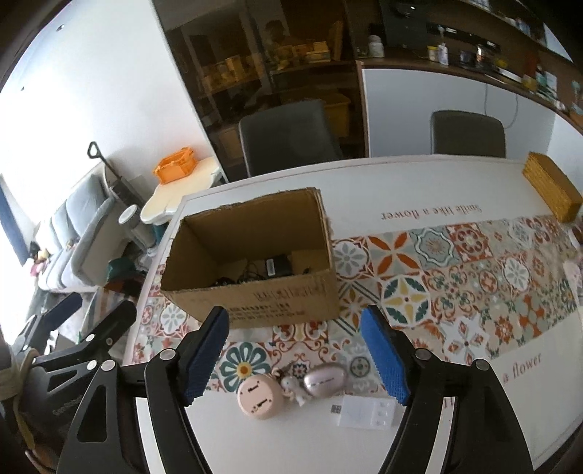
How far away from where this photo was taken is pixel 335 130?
1109 mm

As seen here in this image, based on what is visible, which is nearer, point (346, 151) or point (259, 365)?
point (259, 365)

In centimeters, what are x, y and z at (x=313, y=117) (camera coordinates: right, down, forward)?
(7.7, -54.0, 79.0)

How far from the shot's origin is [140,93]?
3.355 feet

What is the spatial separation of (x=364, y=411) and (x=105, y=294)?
0.638m

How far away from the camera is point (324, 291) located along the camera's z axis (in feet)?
0.846

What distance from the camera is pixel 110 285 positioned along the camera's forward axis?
1.485 ft

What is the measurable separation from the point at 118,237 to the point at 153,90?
1285 millimetres

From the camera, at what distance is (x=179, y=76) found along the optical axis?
74.7 cm

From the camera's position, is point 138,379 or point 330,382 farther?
point 330,382

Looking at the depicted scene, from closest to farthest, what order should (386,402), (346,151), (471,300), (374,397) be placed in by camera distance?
(386,402), (374,397), (471,300), (346,151)

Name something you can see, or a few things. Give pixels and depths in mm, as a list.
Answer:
- small white figurine (294, 389): 270 mm
- patterned runner (456, 277): 330 mm

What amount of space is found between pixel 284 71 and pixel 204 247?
0.943 metres

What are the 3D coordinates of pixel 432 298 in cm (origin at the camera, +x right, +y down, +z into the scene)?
(23.2, 7.9, 32.4)

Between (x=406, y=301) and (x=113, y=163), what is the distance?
7.582ft

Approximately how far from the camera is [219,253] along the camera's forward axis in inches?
16.51

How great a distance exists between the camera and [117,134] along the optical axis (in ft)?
4.035

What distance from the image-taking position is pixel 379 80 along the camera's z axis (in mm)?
717
